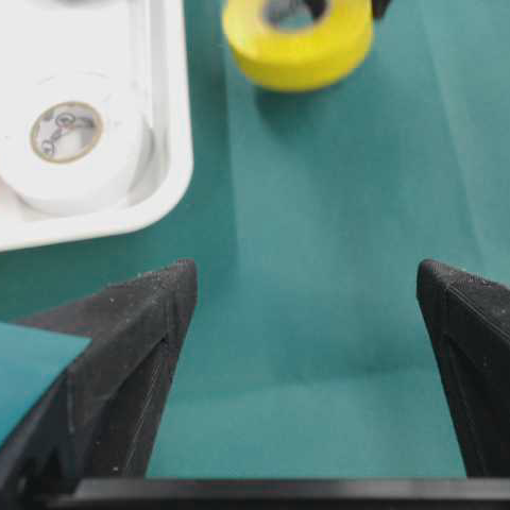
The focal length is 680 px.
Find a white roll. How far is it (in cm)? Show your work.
Pixel: (68, 133)
Edge pixels: (35, 206), (107, 79)
Apparent size = √((107 − 35)² + (206 − 79)²) = 146 px
Actual size ≈ 7.0 cm
Depth = focal length × actual size / apparent size = 680 × 7.0 / 146 = 32.6 cm
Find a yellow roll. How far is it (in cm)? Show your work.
Pixel: (298, 36)
Edge pixels: (230, 46), (370, 46)
Apparent size = 370 − 230 = 140 px
Actual size ≈ 6.1 cm
Depth = focal length × actual size / apparent size = 680 × 6.1 / 140 = 29.6 cm
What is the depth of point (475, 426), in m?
0.123
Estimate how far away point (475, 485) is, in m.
0.068
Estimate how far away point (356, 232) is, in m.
0.300
